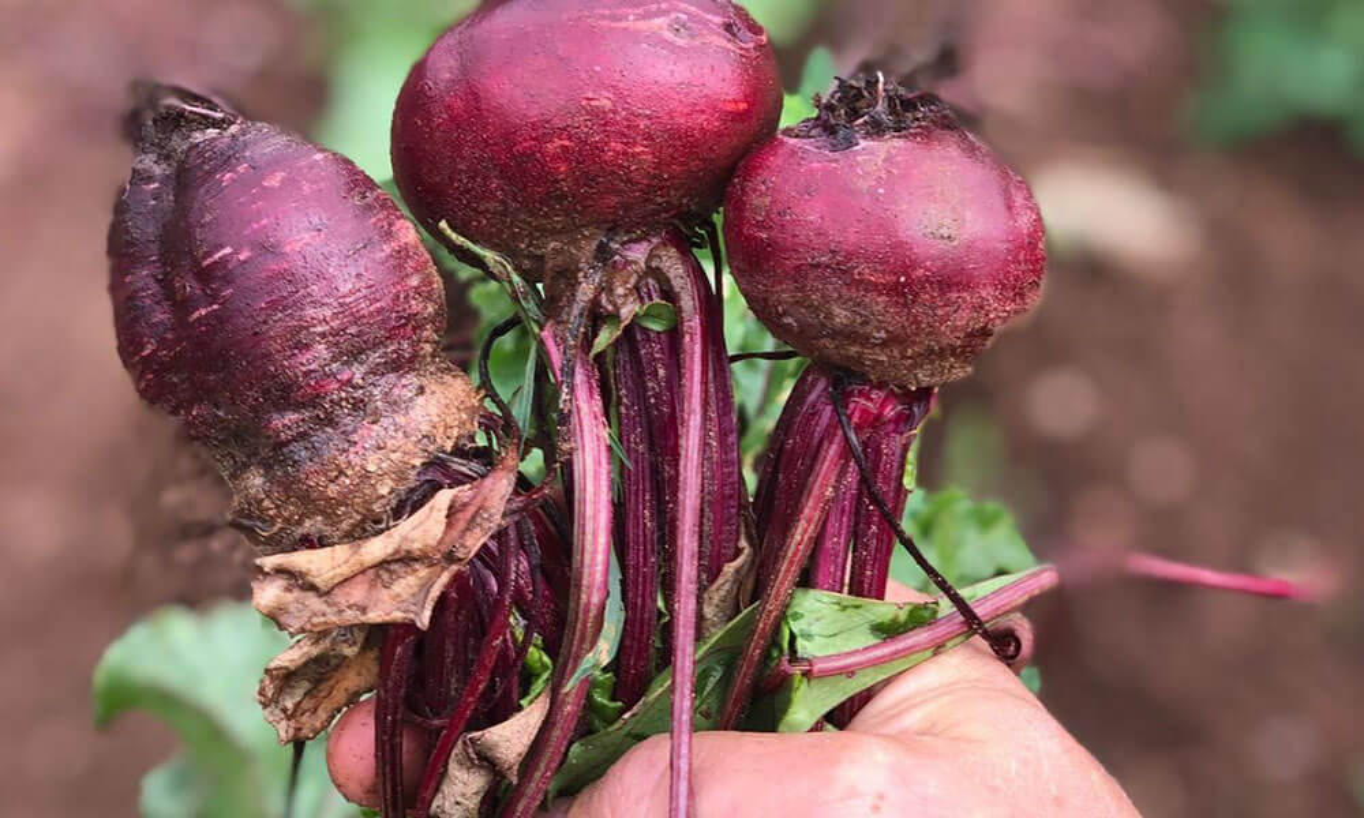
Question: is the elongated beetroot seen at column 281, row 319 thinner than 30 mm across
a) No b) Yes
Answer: a) No

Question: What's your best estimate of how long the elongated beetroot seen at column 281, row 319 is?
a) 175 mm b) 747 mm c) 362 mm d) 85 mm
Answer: d) 85 mm

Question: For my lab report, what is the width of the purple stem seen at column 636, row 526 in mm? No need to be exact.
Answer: 7 mm

